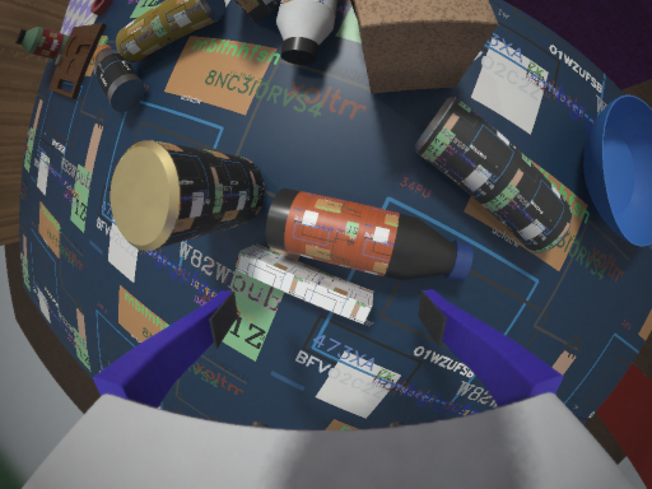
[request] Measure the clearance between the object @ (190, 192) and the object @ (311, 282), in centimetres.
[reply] 2.1 cm
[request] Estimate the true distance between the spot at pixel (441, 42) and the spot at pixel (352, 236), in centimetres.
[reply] 13.8 cm
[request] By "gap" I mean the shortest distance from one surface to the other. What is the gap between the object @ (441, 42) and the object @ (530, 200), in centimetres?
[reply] 1.9 cm
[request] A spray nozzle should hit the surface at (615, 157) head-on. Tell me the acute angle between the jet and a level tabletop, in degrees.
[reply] 90°
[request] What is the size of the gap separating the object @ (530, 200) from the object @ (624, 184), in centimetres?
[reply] 3.4 cm
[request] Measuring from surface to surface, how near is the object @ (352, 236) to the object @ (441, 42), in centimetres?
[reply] 9.4 cm
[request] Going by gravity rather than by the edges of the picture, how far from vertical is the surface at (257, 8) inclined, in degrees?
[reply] 0°
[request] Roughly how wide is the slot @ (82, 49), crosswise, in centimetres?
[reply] 1.8 cm
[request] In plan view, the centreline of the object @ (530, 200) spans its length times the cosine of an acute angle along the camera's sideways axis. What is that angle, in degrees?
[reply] 35°
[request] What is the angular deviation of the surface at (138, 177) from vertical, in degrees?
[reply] 90°
